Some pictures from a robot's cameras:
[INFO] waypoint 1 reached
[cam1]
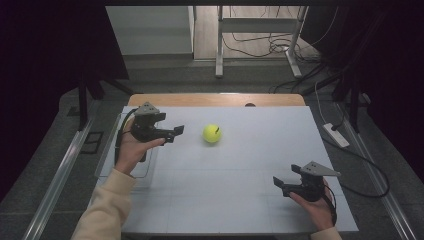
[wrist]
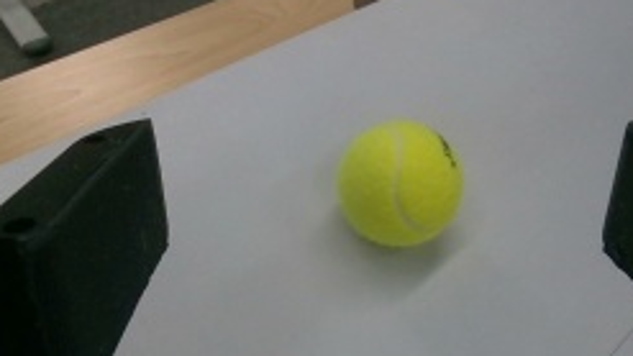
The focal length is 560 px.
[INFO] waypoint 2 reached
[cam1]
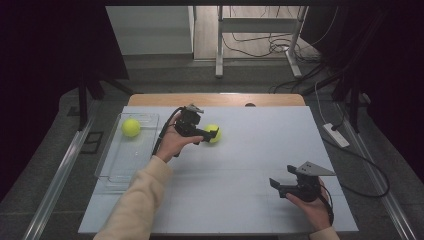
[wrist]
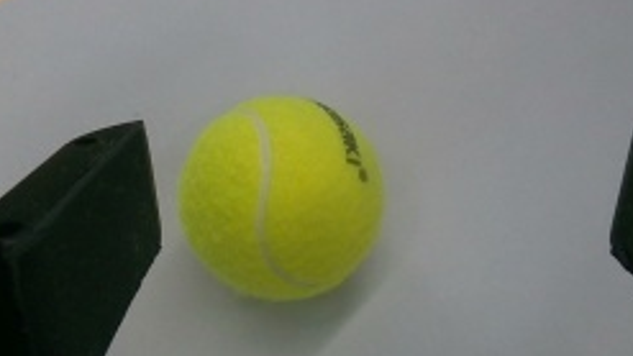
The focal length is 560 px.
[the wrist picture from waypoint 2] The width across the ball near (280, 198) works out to 6.0 centimetres.
